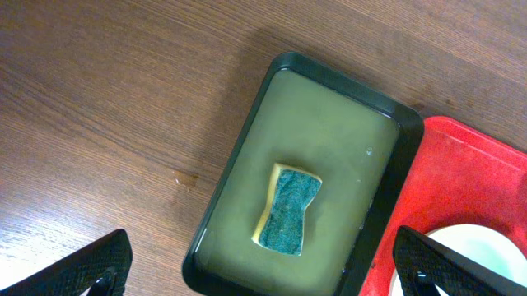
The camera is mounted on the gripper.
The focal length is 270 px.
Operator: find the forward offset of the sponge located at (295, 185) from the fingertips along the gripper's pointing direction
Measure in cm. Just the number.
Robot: 17.4
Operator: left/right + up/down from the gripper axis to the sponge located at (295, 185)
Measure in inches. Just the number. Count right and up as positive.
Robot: (1.3, -3.6)
